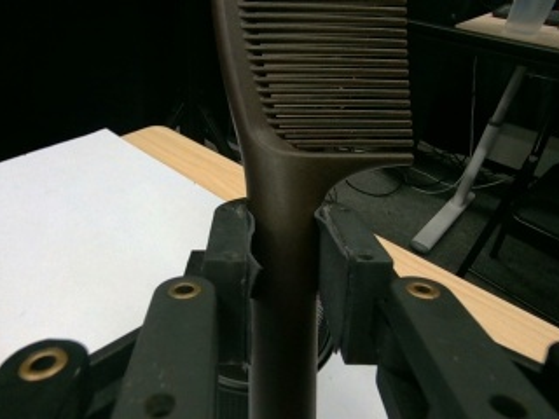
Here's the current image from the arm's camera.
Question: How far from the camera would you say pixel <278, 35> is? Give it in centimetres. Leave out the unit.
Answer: 9.5

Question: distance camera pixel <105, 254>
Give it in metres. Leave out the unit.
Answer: 0.351

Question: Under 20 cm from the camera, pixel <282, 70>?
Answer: Yes

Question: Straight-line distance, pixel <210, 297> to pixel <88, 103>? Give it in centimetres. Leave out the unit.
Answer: 135.0

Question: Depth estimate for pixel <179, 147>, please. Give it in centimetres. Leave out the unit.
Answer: 56.3

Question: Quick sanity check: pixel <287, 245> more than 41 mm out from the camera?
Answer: Yes

